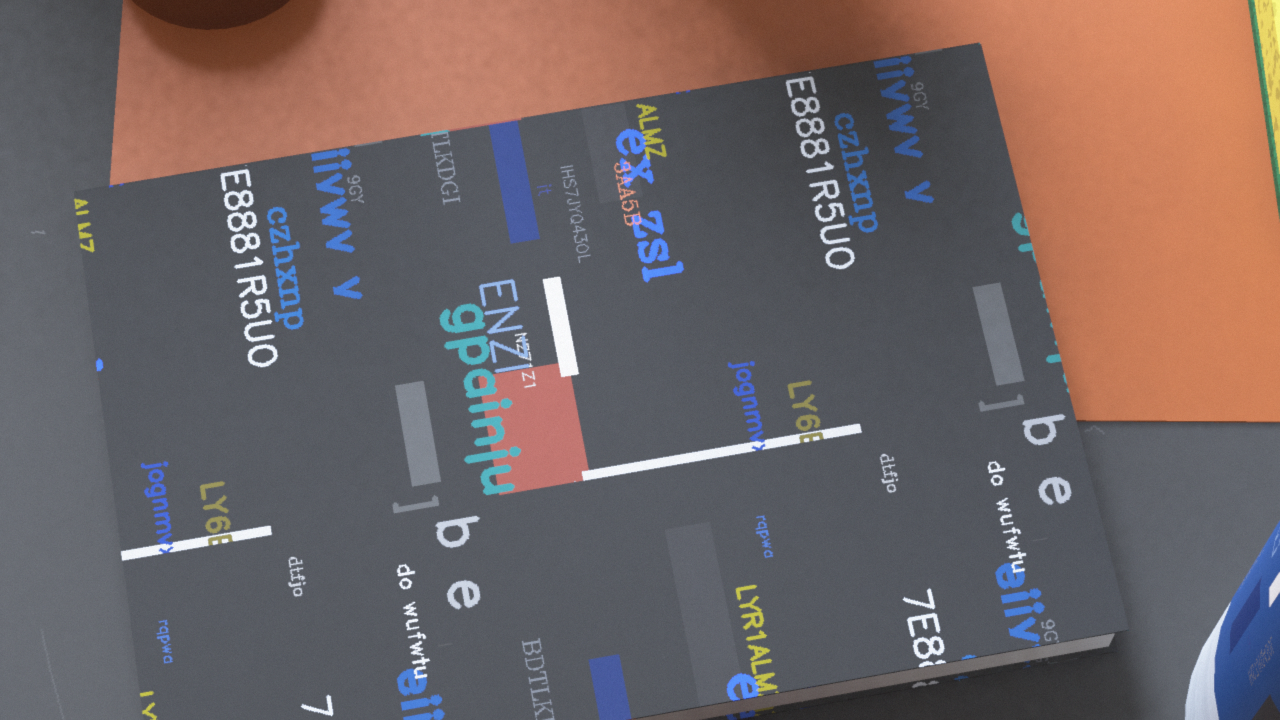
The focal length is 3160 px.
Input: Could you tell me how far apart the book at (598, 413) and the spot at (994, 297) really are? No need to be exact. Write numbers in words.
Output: ten centimetres
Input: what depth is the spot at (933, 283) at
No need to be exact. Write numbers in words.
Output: seventy-eight centimetres
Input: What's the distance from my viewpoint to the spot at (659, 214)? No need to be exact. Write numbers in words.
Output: seventy-eight centimetres
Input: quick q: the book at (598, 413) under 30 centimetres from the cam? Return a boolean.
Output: false
